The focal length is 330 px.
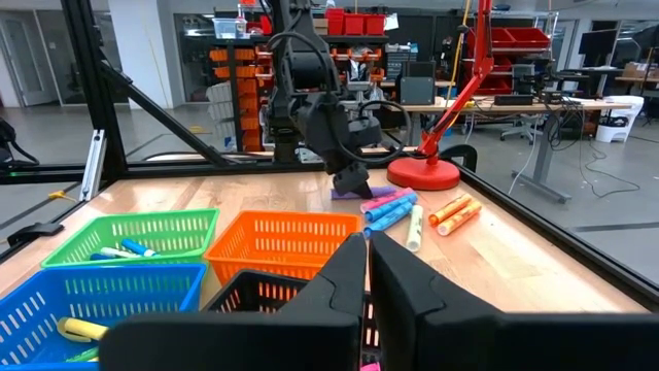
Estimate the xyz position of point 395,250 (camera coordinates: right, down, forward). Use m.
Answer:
(0.017, 0.016, 0.087)

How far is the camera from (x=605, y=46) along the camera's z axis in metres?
3.740

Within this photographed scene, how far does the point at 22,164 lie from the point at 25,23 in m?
5.165

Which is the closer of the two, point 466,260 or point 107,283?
point 107,283

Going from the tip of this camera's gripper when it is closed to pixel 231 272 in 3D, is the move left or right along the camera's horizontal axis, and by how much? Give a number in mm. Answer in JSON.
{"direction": "left", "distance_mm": 110}

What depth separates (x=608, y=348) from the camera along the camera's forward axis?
34 millimetres

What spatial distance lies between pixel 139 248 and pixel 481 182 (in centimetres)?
57.1

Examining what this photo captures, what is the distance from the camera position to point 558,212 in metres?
2.235

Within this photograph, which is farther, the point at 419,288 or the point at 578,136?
the point at 578,136

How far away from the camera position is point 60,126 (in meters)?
3.759

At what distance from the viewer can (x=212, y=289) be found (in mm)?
361

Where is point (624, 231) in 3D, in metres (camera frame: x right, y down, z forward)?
(1.765, 0.259, 1.992)

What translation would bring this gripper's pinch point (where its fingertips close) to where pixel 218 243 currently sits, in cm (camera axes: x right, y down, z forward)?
(-13.0, 4.1, 24.9)

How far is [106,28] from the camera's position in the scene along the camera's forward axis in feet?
13.345

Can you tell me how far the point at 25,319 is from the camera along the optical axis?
27.8 cm

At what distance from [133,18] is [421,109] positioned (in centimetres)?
391.2

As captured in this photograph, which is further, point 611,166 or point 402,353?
point 611,166

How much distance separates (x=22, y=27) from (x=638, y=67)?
300.21 inches

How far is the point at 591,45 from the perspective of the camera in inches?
149.73

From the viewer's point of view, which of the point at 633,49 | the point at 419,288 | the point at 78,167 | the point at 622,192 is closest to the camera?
the point at 419,288

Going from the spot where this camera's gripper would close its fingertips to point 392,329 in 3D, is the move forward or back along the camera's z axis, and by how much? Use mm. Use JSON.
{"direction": "back", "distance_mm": 32}

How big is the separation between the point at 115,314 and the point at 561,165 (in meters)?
3.730

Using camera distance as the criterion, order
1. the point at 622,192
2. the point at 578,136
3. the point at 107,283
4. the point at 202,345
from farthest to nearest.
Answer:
1. the point at 578,136
2. the point at 622,192
3. the point at 107,283
4. the point at 202,345

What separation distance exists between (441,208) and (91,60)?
2.292 feet

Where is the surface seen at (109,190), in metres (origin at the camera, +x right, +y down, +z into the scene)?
(-0.437, 0.004, 0.658)

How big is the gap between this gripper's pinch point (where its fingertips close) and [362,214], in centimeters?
44.3

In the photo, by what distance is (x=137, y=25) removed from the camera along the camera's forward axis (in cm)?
414.2
